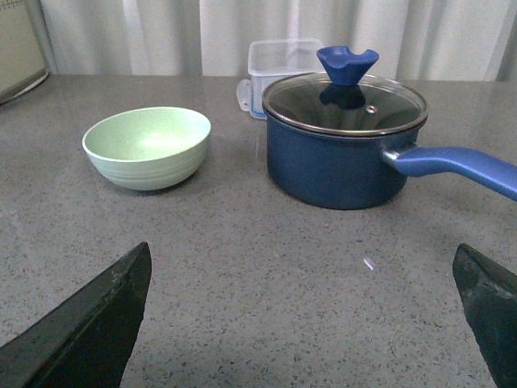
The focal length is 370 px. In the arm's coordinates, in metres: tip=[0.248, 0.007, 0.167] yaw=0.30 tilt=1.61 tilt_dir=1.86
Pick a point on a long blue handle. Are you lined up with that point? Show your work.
Long blue handle: at (476, 177)
Spot straight below the gripper: below the picture
Offset right in the picture: about 0.143 m
Offset up in the picture: about 0.151 m
Picture right, in the arm's axes = (cos(yaw), sin(yaw)) = (cos(0.30), sin(0.30)) = (0.955, 0.296)
Picture up, in the arm's axes = (-sin(yaw), cos(yaw)) = (-0.296, 0.955)
Move = offset right * picture right + offset up * picture up = 0.143 * (0.955, 0.296) + 0.151 * (-0.296, 0.955) = (0.092, 0.187) m
Target = tip + move = (0.248, 0.007) + (0.092, 0.187) = (0.340, 0.194) m
Distance to move = sqrt(0.092^2 + 0.187^2) = 0.208 m
Lined up (within 0.02 m)? 0.208 >= 0.02, so no
